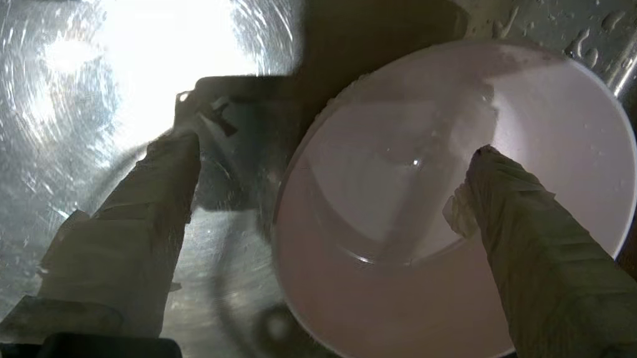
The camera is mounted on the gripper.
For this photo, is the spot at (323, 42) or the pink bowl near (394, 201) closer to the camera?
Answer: In the depth comparison of the spot at (323, 42) and the pink bowl near (394, 201), the closer one is the spot at (323, 42).
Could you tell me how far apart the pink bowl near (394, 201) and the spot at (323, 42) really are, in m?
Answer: The distance separating the pink bowl near (394, 201) and the spot at (323, 42) is roughly 0.072 meters.
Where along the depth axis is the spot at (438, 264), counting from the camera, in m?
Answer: Along the camera's viewing axis, the spot at (438, 264) is 0.181 meters out.
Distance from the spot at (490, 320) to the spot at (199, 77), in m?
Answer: The estimated distance from the spot at (490, 320) to the spot at (199, 77) is 0.147 meters.
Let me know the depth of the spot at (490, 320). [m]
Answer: In this image, the depth of the spot at (490, 320) is roughly 0.162 meters.
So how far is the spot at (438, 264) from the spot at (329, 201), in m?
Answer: The direct distance between the spot at (438, 264) and the spot at (329, 201) works out to 0.058 meters.
